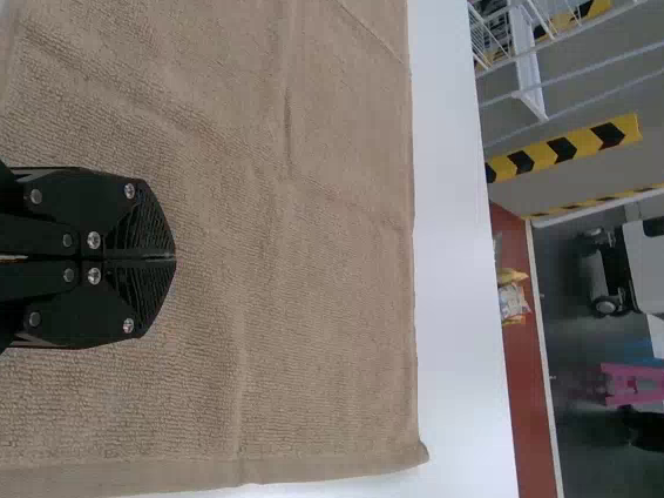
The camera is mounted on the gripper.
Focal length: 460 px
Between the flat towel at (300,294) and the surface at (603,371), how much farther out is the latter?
By about 338.1 centimeters.

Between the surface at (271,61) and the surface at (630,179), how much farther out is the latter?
By about 202.2 centimeters.

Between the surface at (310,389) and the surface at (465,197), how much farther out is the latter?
By about 23.2 centimeters.

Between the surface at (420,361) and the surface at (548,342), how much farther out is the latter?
By about 251.5 centimeters.

